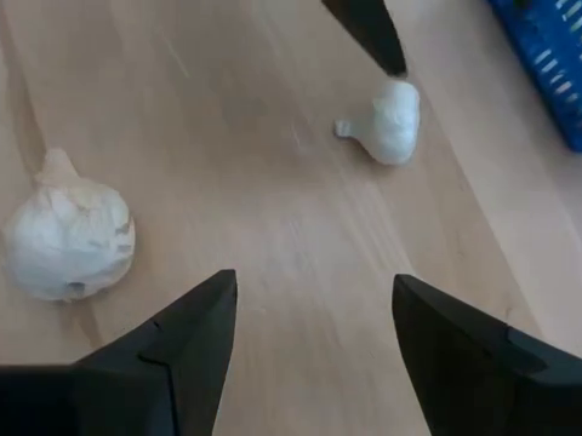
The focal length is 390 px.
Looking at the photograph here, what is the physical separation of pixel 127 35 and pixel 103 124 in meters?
0.049

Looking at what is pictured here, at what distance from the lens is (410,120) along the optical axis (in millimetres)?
172

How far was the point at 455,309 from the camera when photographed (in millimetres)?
83

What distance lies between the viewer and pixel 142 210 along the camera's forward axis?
0.173 m

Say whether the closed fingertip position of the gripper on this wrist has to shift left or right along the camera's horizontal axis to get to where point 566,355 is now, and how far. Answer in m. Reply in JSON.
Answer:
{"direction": "right", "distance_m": 0.038}

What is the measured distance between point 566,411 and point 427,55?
0.675ft

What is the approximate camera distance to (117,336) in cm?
15.9

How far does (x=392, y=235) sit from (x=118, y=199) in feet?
0.401

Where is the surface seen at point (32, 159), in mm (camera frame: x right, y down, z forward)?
(-114, -26, 170)

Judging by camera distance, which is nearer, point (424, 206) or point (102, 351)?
point (102, 351)

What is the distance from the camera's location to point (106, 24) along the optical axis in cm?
19.1

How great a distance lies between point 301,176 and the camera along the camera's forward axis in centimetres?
18.9

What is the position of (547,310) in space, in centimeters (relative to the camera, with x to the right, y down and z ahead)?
(12.5, 4.5, 19.3)

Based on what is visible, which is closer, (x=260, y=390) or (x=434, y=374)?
(x=434, y=374)

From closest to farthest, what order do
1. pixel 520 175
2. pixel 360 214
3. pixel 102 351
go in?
pixel 102 351
pixel 360 214
pixel 520 175

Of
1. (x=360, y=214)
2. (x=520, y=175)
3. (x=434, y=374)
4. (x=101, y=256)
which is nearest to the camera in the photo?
(x=434, y=374)

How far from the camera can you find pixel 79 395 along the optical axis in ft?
0.114

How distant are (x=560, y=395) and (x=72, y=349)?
164 mm

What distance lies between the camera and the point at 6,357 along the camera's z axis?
5.93 inches

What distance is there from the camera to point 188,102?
188mm

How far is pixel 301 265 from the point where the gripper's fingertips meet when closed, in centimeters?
7.0

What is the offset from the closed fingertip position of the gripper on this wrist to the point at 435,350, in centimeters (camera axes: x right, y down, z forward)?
(2.2, 0.9, -2.6)

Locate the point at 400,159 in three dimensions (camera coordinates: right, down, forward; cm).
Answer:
(5.0, -2.7, 18.2)

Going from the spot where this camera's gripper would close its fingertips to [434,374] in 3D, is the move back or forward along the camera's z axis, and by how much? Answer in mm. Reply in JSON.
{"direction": "back", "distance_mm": 26}

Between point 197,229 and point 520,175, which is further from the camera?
point 520,175

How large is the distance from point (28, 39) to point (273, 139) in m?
0.126

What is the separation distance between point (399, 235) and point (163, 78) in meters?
0.137
